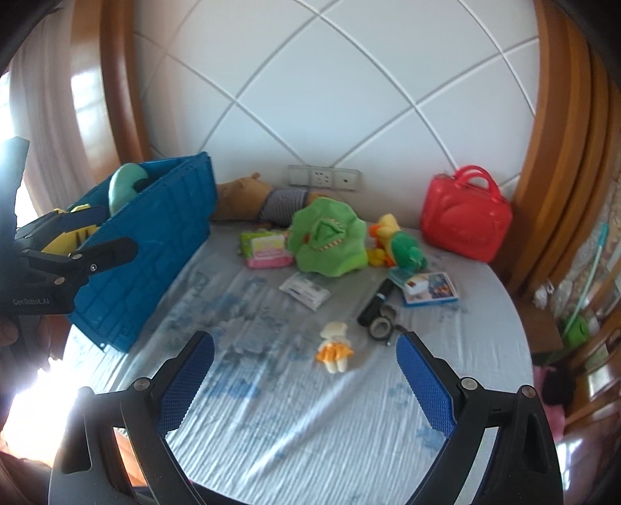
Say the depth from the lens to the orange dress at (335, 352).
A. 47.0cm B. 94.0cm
A
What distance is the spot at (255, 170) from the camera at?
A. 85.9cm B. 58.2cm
A
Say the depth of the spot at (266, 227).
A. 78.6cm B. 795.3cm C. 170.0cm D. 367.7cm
A
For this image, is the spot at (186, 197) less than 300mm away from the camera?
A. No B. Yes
A
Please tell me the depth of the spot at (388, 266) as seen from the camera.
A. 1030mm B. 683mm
B
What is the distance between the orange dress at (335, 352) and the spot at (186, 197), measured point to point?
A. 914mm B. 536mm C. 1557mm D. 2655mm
B
